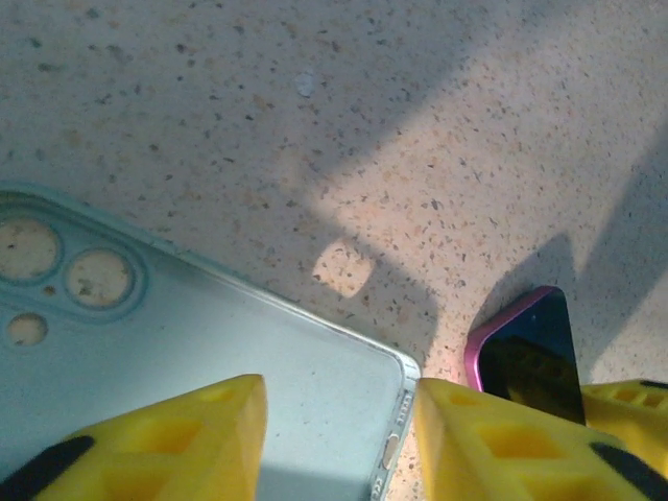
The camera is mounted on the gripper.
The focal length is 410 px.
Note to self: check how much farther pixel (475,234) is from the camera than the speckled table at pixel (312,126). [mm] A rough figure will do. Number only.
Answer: 48
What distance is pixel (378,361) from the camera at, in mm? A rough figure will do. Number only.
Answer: 154
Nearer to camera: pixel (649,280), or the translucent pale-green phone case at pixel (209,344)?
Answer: translucent pale-green phone case at pixel (209,344)
